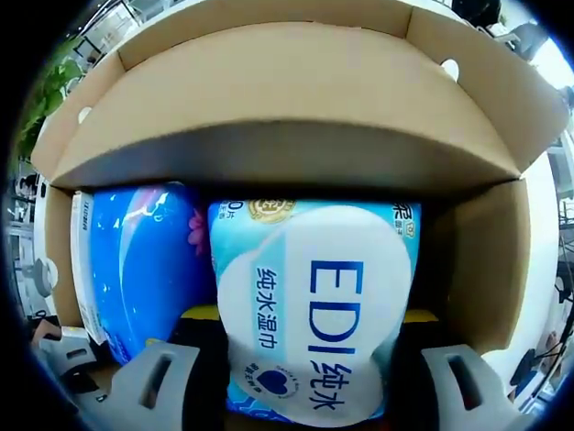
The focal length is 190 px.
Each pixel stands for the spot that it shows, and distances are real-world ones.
Question: Next, the distance between the point at (386,314) and the point at (333,333).
Answer: Going straight from the point at (386,314) to the point at (333,333) covers 2.2 cm.

Question: Does the camera see the point at (160,209) from a shorter distance than the point at (333,333)? True or false?
Answer: false

Question: Based on this photo, what's the distance between the point at (160,209) and the point at (169,237)?
Answer: The 3D distance between the point at (160,209) and the point at (169,237) comes to 1.5 cm.

Question: Which has the larger distance to the camera, the point at (169,237) or the point at (386,314)?
Answer: Looking at the point at (169,237) and the point at (386,314), the one further back is the point at (169,237).

Question: Calculate the distance from the point at (151,275) to the point at (248,375).
Answer: The vector from the point at (151,275) to the point at (248,375) has a length of 6.7 cm.

Question: Can you tell how far the point at (137,205) is from the camera?
Answer: From where the picture was taken, the point at (137,205) is about 8.0 cm away.

Question: Quick one: depth of the point at (248,375)?
Answer: The point at (248,375) has a depth from the camera of 6.6 cm.

